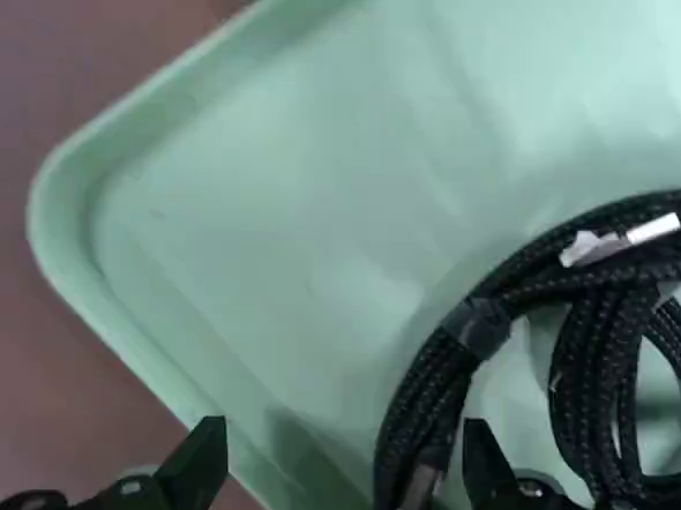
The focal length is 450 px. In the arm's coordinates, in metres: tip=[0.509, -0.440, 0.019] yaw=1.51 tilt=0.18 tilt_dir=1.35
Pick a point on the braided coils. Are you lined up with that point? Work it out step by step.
Braided coils: pixel (577, 346)
Going straight down, the gripper lands at: (341, 401)
Offset right in the picture ≈ 0.077 m
Offset up in the picture ≈ 0.029 m
Picture right, in the arm's axes = (cos(yaw), sin(yaw)) = (cos(1.51), sin(1.51)) = (0.061, 0.998)
Picture up, in the arm's axes = (-sin(yaw), cos(yaw)) = (-0.998, 0.061)
Move = offset right * picture right + offset up * picture up = 0.077 * (0.061, 0.998) + 0.029 * (-0.998, 0.061) = (-0.024, 0.079) m
New position = tip + move = (0.509, -0.440) + (-0.024, 0.079) = (0.485, -0.361) m
Distance to move = sqrt((-0.024)^2 + 0.079^2) = 0.083 m
Lined up (within 0.02 m)? 0.083 >= 0.02, so no
